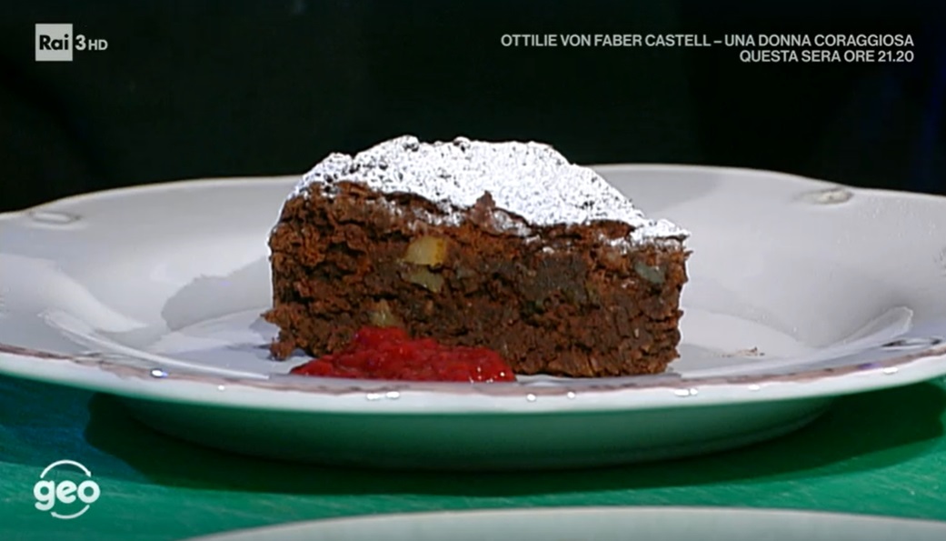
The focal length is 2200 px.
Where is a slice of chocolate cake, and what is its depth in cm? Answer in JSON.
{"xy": [478, 258], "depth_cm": 53.4}
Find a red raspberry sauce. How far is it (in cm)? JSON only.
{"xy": [407, 359], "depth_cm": 49.7}
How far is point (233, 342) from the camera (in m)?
0.56
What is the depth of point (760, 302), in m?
0.59
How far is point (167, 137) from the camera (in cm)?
65.0
